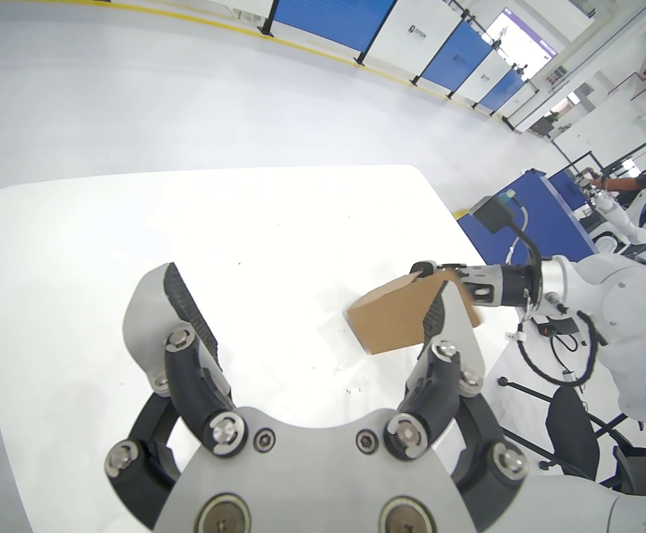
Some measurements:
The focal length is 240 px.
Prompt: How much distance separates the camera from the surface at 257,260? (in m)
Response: Close to 0.387 m.

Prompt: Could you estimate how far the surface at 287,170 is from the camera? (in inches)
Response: I'd say 20.3 in.

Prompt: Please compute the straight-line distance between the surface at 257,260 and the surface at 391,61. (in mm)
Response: They're about 4378 mm apart.

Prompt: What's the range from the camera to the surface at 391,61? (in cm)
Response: Approximately 331.6 cm.

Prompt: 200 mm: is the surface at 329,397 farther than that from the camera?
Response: yes

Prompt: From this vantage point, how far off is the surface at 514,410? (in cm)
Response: Its depth is about 150.9 cm.

